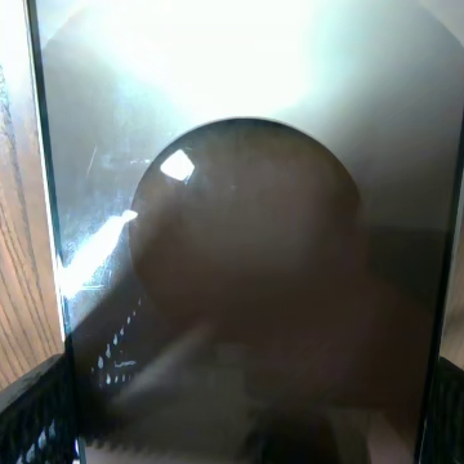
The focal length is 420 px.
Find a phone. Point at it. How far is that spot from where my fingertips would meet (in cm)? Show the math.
Where the fingertips would meet: at (252, 381), depth ≈ 9.5 cm
Phone: at (258, 123), depth ≈ 7.1 cm
Forward = object depth − fingertip depth = 7.1 − 9.5 = -2.4 cm
Right of the fingertips ≈ 0.1 cm
Down from the fingertips ≈ -5.2 cm
Straight-line distance = √(forward² + right² + down²) = √((-2.4)² + 0.1² + (-5.2)²) = 5.7 cm
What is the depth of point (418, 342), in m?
0.084
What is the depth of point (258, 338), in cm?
8.4
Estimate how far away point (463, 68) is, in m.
0.067
